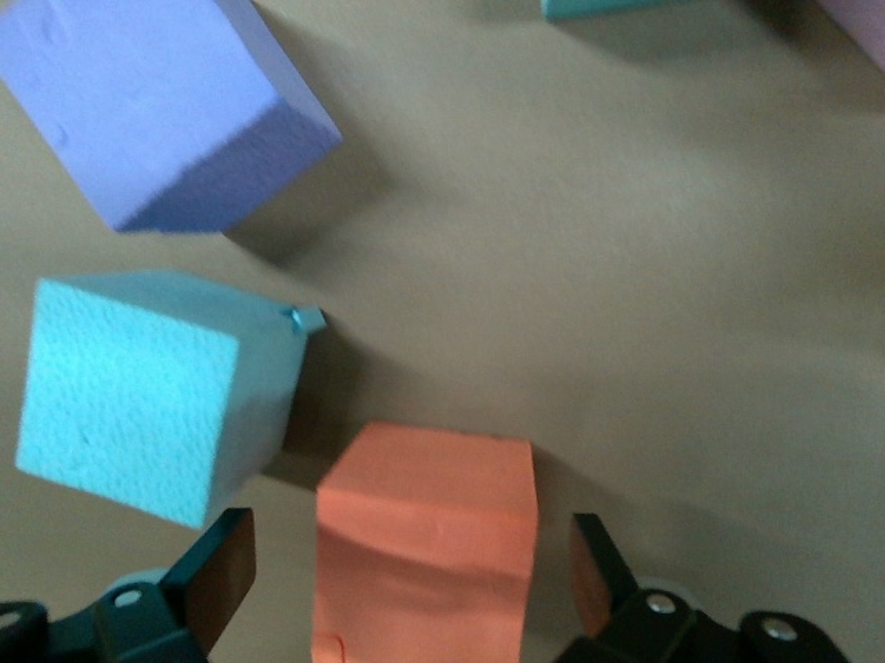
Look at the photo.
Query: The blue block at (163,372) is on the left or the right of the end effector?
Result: left
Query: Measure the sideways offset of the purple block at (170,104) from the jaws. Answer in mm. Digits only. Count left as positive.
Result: 59
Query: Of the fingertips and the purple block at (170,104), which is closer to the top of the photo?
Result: the purple block at (170,104)
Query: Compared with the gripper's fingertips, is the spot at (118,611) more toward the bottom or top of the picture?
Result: bottom
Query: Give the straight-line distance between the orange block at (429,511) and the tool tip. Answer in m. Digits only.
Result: 0.024
